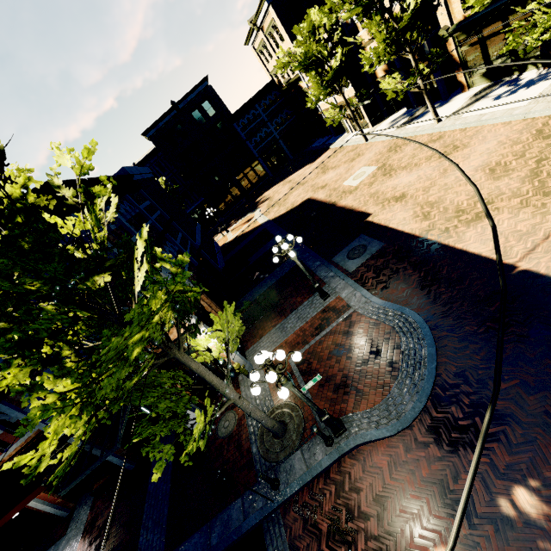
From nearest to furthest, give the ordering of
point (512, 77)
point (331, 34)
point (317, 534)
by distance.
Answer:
point (317, 534), point (512, 77), point (331, 34)

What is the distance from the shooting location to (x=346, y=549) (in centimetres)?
593

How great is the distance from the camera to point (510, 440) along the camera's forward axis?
557cm

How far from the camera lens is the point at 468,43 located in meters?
16.9

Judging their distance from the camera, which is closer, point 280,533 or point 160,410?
point 160,410

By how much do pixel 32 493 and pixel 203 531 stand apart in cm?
688

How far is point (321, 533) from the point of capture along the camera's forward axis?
641 cm

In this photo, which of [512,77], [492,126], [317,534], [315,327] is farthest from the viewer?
[512,77]

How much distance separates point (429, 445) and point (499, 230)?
7396 mm

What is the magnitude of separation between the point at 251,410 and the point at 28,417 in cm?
541

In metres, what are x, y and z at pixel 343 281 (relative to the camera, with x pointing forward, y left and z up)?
(12.36, -3.07, -0.29)

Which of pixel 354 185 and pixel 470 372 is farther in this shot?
pixel 354 185

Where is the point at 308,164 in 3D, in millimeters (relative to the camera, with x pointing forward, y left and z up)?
(33125, -3985, 13405)

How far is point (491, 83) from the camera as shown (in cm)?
1723

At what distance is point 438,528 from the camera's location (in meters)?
5.32

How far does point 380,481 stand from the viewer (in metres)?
6.41

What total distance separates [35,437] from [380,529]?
13290 mm

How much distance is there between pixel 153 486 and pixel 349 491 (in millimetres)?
8226

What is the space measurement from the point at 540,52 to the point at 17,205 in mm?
22902

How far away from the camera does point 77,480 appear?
29.2ft

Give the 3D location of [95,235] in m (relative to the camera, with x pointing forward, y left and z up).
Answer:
(6.32, 4.14, 0.92)

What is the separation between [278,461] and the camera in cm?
820

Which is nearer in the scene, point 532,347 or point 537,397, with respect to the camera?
point 537,397
